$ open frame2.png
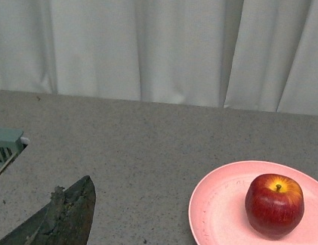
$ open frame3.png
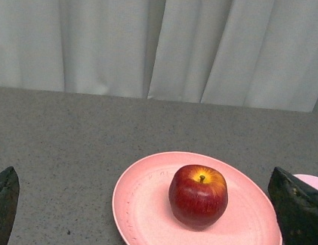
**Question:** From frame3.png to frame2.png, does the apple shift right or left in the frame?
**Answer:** right

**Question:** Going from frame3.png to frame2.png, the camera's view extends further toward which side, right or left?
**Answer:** left

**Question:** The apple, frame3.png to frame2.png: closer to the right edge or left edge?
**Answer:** right edge

